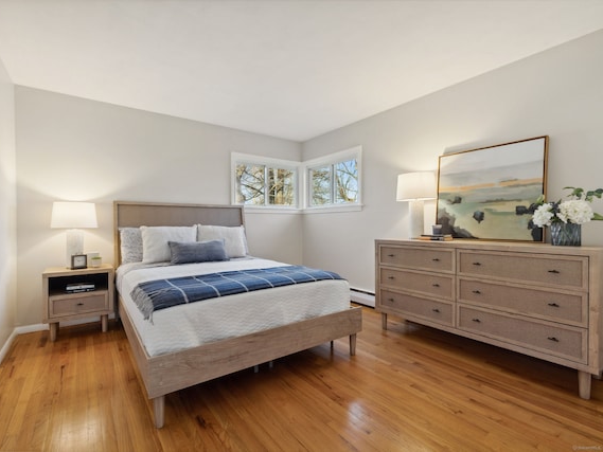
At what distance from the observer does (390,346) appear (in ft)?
8.87

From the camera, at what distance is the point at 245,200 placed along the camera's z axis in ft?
14.8

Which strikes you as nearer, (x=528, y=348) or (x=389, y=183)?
(x=528, y=348)

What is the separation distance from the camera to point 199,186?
3.99 m

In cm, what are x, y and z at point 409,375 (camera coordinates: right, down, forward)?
(78, 108, 220)

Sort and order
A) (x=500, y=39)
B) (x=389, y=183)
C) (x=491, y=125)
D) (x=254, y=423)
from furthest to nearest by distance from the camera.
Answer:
(x=389, y=183)
(x=491, y=125)
(x=500, y=39)
(x=254, y=423)

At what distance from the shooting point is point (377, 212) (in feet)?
12.6

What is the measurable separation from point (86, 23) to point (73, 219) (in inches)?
68.0

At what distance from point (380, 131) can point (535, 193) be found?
1.80 m

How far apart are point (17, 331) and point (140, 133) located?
7.91 ft

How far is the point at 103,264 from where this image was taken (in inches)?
126

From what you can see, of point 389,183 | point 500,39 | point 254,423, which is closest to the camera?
point 254,423

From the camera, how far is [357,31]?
7.03ft

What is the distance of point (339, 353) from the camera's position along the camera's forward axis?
2.56 metres

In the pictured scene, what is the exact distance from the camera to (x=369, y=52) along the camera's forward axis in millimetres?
2402

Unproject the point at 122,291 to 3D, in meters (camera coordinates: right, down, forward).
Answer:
(-1.60, 0.59, 2.61)

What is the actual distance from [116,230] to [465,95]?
394 cm

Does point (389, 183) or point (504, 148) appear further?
point (389, 183)

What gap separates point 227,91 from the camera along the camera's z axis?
10.0 feet

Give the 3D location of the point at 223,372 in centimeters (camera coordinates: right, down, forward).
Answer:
(-48, 89, 180)

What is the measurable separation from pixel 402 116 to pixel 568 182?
5.63 feet

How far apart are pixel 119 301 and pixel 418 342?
9.67 ft
